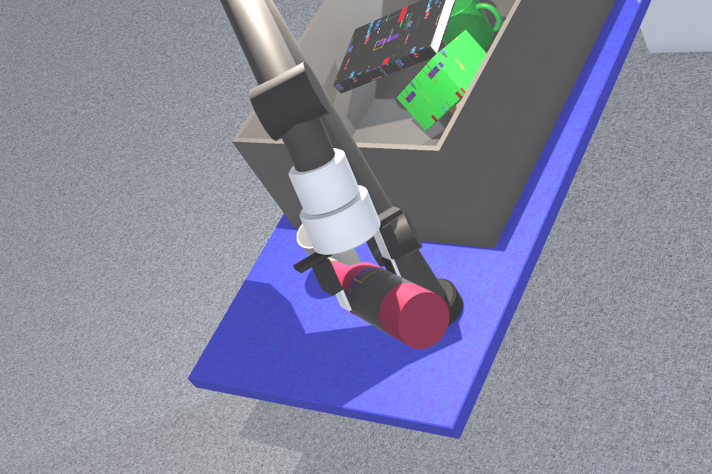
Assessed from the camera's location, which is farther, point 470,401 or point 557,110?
point 557,110

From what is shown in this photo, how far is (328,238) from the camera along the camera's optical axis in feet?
3.997

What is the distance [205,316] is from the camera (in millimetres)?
3440

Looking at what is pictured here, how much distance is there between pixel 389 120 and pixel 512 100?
1.178 feet

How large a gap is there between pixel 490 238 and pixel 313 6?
2704 mm

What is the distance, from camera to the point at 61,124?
457.1 cm

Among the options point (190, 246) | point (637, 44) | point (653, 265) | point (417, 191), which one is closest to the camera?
point (417, 191)

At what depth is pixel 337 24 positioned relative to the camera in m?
2.054

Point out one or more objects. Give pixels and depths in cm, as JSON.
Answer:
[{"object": "box", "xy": [443, 81], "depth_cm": 182.5}]

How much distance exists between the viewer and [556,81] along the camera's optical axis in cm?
189.2

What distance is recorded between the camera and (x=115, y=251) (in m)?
3.854

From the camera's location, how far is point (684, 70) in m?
3.218

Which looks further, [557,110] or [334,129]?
[557,110]

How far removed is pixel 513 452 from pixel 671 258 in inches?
24.28

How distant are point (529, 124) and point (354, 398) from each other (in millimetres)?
513

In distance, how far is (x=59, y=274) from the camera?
12.829ft

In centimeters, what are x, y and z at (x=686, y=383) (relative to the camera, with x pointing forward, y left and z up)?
(257.5, -72.9, -32.3)

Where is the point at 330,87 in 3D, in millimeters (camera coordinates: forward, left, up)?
(2052, 45, 264)
